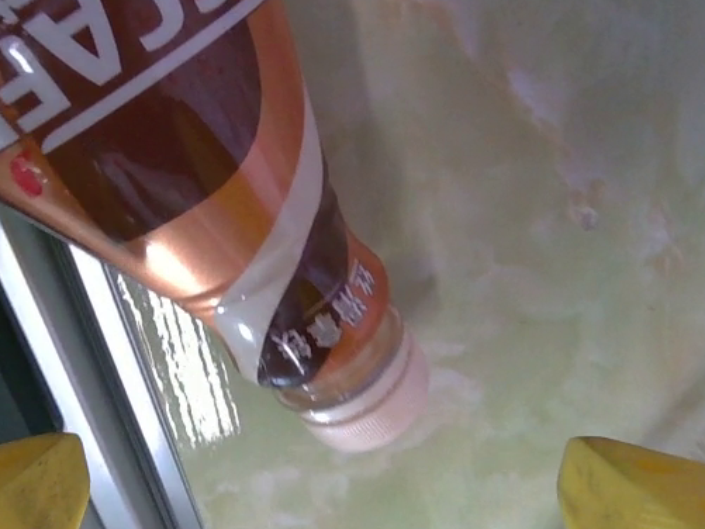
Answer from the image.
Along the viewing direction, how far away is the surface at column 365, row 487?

166 millimeters

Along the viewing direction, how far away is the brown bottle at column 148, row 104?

63 millimeters

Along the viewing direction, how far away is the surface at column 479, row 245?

138 millimeters

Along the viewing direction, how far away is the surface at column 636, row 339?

155 millimeters

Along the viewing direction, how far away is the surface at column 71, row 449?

86 millimeters

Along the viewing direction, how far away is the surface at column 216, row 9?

63 millimeters

